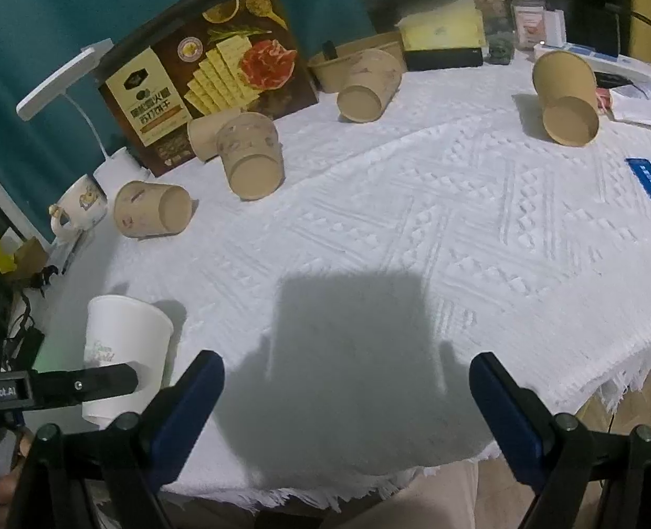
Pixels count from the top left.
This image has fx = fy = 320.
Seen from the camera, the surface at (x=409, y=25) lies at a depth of 35.5 cm.
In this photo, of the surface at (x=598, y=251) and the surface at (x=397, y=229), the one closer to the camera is the surface at (x=598, y=251).
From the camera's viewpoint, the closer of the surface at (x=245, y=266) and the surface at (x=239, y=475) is the surface at (x=239, y=475).
